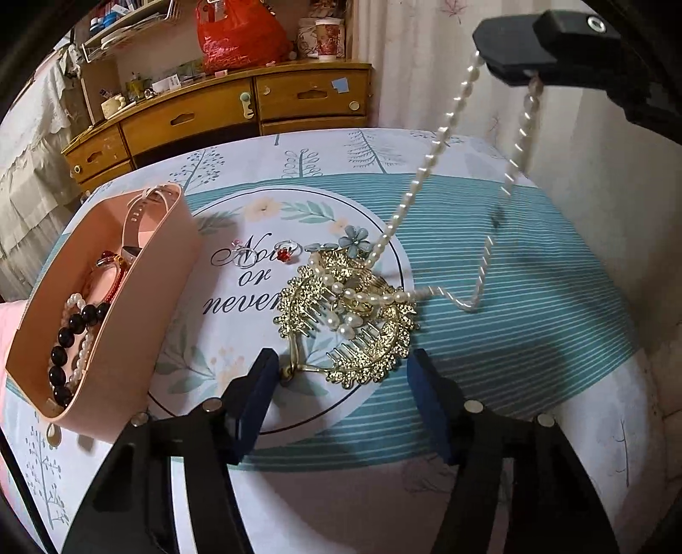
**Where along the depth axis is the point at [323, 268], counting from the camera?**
151 millimeters

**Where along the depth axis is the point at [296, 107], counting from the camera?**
648 millimeters

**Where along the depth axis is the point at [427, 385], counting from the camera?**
89 millimeters

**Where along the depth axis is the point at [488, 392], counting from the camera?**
114 millimeters

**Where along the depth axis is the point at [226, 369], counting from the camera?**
123 millimeters

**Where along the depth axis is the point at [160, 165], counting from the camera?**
282 millimeters

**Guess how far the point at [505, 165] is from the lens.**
275 millimeters

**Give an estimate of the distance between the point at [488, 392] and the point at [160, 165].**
442 millimeters

